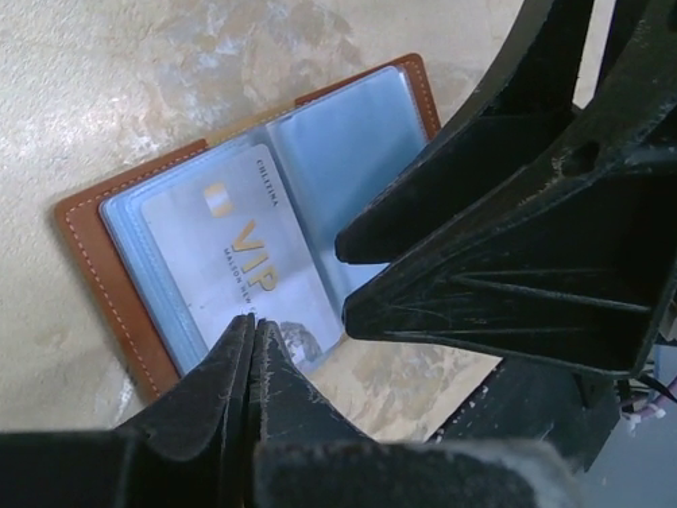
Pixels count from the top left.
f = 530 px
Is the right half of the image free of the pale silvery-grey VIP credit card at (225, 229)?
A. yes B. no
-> A
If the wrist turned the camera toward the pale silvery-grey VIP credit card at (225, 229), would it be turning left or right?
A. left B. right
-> A
